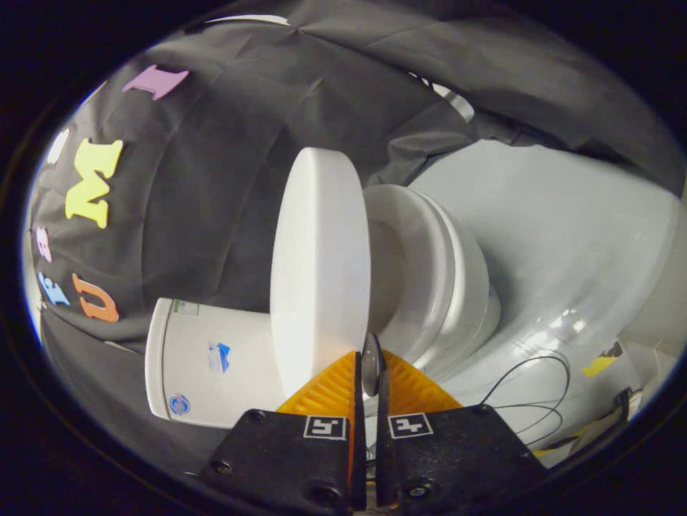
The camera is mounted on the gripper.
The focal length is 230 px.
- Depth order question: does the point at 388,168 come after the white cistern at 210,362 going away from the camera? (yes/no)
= yes
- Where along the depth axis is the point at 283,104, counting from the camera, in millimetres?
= 668
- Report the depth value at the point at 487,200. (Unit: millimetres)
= 592
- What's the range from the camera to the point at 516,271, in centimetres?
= 46.8
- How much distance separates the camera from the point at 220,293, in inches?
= 41.6
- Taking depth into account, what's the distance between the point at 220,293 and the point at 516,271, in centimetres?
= 124.4
